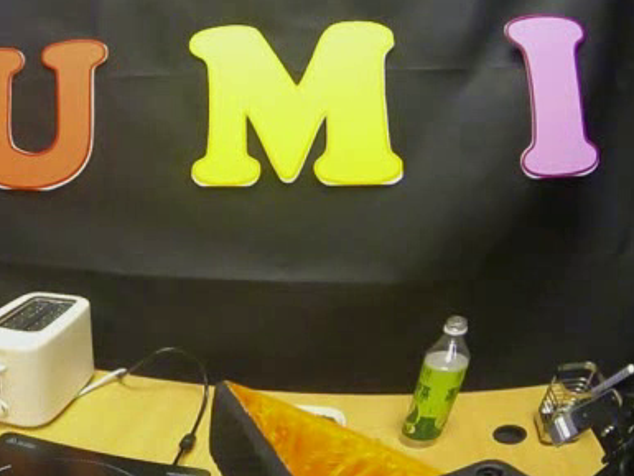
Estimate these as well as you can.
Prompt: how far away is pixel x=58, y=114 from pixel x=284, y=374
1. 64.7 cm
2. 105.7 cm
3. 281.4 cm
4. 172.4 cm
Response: 1

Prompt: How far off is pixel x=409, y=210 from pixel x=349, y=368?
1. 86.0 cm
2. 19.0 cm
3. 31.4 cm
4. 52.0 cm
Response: 3

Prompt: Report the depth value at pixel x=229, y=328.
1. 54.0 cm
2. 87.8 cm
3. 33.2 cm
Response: 2

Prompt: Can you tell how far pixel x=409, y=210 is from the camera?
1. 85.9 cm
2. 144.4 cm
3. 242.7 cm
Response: 1

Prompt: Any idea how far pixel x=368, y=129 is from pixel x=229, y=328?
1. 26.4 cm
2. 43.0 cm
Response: 2

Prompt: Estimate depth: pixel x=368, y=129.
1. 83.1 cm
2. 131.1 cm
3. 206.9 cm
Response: 1

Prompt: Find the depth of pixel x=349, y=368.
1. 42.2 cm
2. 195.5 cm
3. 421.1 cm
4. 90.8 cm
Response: 4

